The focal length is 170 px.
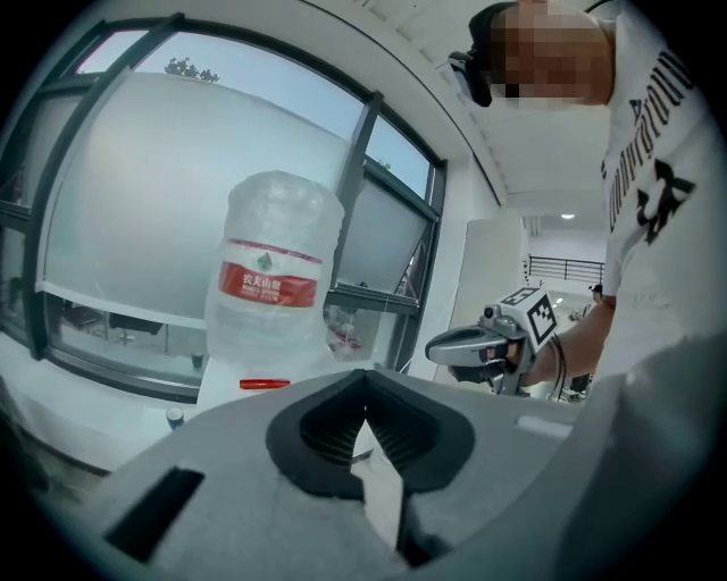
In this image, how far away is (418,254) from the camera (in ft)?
4.943

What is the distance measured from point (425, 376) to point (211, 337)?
1414mm

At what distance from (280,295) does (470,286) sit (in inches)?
50.11

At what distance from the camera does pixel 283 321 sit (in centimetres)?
29.8

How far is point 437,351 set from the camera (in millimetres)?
203

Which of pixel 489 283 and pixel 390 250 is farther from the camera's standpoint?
pixel 390 250

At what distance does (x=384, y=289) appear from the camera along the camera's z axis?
142.6 cm

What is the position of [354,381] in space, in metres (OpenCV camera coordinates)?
(-0.005, 0.056, 0.093)

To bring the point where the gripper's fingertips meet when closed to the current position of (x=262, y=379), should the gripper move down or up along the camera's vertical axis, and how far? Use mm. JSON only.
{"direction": "down", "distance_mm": 141}

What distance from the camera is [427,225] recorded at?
1456mm

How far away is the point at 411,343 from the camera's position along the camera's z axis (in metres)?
1.420

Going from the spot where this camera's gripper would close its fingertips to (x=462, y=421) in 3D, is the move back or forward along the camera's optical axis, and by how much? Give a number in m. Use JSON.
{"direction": "back", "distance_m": 0.064}

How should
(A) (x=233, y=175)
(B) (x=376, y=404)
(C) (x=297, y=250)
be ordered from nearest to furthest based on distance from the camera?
1. (B) (x=376, y=404)
2. (C) (x=297, y=250)
3. (A) (x=233, y=175)

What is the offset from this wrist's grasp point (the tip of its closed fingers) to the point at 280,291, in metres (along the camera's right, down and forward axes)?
(-0.157, -0.045, 0.175)

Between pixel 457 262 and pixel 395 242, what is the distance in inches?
20.42

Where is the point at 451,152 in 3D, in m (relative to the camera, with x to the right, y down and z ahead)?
(0.874, -1.342, 1.344)

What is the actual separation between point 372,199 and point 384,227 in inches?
9.01

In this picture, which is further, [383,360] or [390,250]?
[383,360]

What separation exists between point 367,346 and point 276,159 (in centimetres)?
149.1

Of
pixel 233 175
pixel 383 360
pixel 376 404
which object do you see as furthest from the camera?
pixel 383 360

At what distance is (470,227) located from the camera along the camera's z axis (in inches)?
47.85

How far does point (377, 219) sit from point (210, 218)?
994mm

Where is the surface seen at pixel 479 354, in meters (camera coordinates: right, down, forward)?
(0.145, 0.086, 0.183)

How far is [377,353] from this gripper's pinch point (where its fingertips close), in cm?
154.4

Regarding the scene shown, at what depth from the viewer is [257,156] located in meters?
0.651

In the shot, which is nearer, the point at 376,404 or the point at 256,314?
the point at 376,404

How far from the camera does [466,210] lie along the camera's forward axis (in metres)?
1.264
